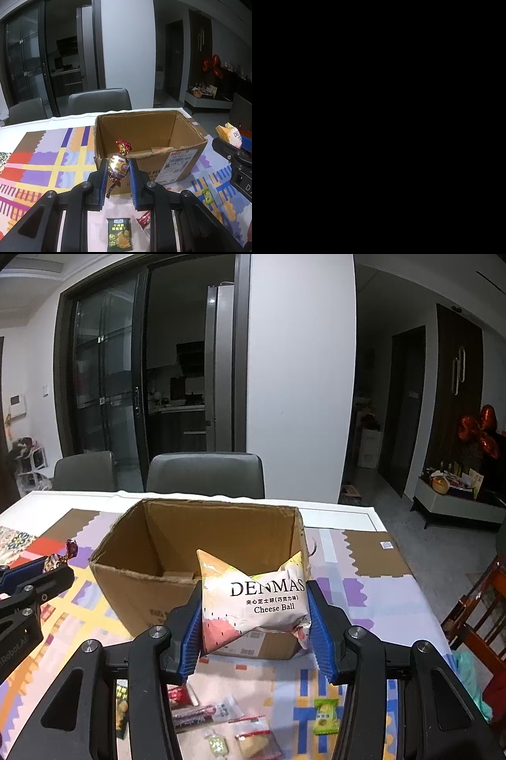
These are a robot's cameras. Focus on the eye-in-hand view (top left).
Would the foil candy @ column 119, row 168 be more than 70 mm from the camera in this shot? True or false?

true

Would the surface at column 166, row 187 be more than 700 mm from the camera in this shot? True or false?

false

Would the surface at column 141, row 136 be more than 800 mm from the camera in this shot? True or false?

false

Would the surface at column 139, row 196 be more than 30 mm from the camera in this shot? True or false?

true

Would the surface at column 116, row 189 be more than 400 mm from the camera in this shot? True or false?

false

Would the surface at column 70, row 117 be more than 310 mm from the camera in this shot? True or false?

true

